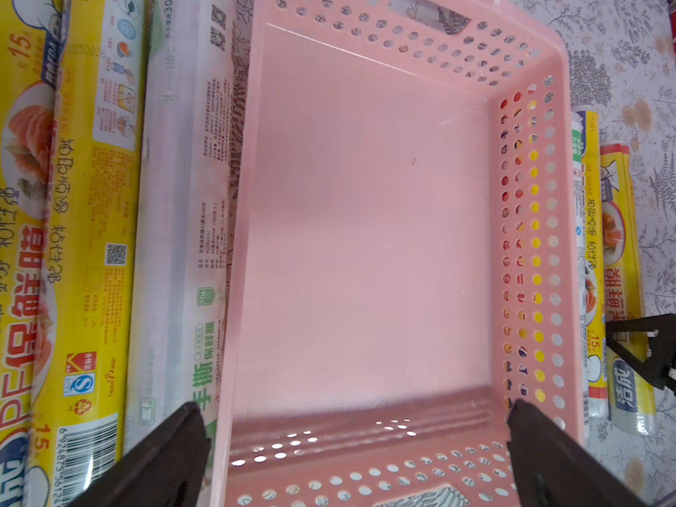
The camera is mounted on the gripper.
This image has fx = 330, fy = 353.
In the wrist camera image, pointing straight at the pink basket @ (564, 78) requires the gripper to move up.
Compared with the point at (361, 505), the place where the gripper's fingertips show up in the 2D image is higher.
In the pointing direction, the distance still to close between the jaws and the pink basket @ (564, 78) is 23.0 centimeters.
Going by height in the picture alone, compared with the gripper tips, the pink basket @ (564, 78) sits higher.
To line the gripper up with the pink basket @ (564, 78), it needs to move 16.6 centimeters right.
